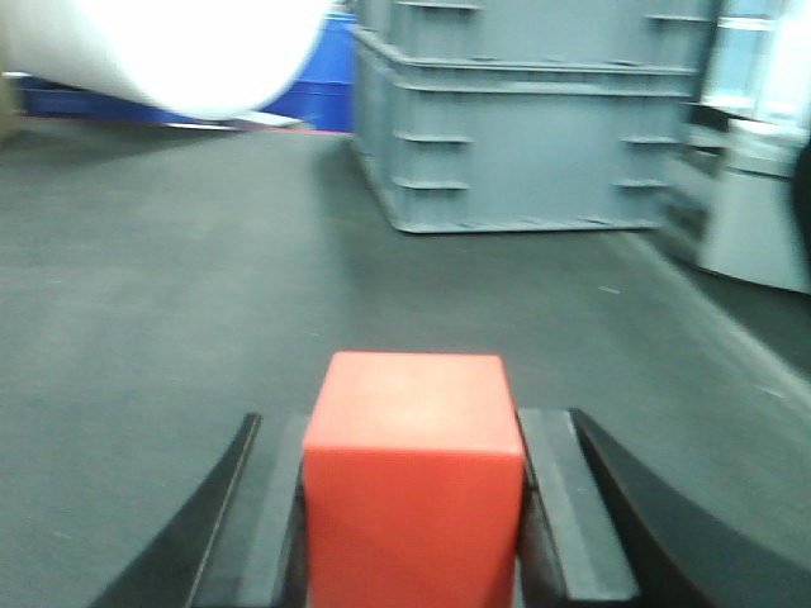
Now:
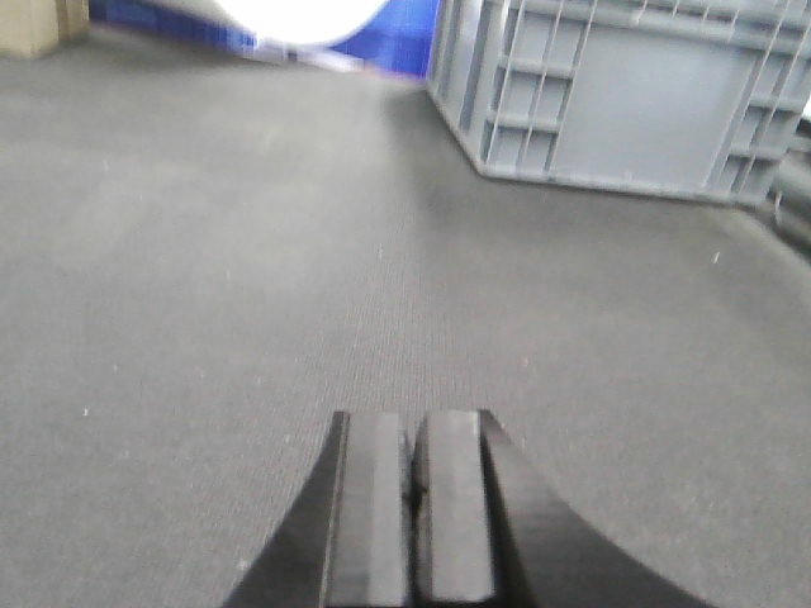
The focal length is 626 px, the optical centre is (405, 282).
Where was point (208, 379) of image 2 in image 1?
[160, 486]
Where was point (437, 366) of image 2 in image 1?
hidden
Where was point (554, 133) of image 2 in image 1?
[462, 189]
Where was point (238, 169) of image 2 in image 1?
[177, 261]
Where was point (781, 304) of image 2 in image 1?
[662, 329]
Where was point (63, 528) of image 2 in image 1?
out of view
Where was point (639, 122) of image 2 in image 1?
[535, 170]
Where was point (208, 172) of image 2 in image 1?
[149, 270]
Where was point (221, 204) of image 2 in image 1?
[162, 303]
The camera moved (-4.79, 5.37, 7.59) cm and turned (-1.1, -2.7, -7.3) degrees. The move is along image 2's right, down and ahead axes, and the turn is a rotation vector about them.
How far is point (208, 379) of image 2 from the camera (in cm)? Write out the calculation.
Match in image 1: (160, 486)
Lens distortion: small
With the camera's turn undone = (160, 486) rotated by (1.1, 2.7, 7.3) degrees = (172, 439)
Shift in y = 439 - 379 = 60 px
Pixels from centre = 439 - 282 = 157 px
Depth = (focal length × move down - pixels from centre × move ahead) / shift = (626 × 5.37 - 157 × 7.59) / 60 = (3361.62 - 1191.63) / 60 = 2169.99 / 60 = 36.2 cm
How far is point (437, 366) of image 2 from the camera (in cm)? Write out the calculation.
Match in image 1: hidden, so can't triangulate
Depth by eye ≈ 40.9 cm
